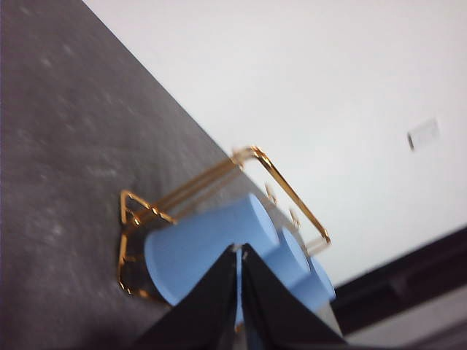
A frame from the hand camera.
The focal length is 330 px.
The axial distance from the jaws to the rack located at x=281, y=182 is 24.0 cm.
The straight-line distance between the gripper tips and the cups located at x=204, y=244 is 18.1 cm.
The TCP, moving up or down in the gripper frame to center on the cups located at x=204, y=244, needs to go 9.2 cm down.
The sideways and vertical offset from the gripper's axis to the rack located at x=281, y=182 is 4.6 cm right and 6.7 cm down.
